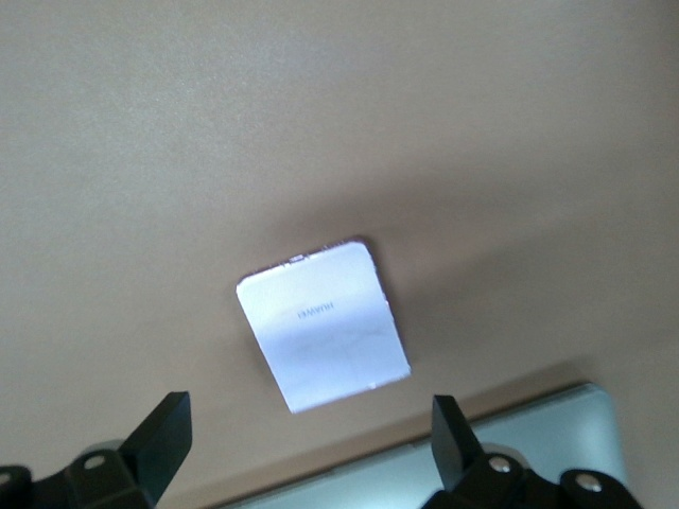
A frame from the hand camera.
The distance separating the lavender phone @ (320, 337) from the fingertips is 6.4 cm.
